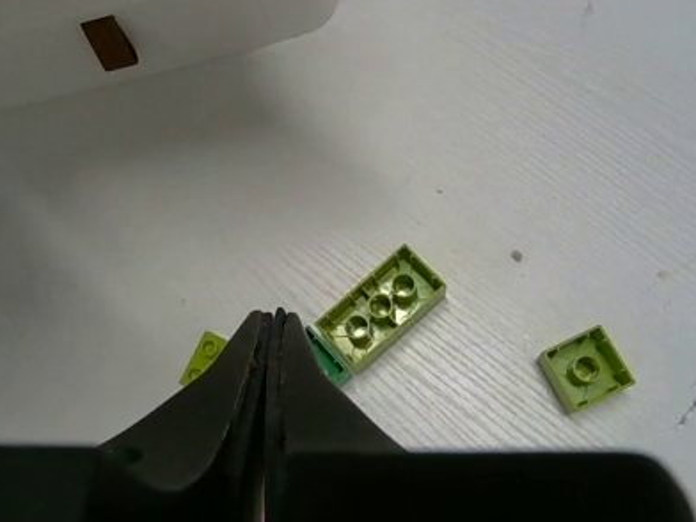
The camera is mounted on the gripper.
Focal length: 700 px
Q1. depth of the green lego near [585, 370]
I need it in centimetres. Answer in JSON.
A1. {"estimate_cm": 34.2}

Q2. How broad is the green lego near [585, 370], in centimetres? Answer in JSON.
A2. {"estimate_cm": 3.5}

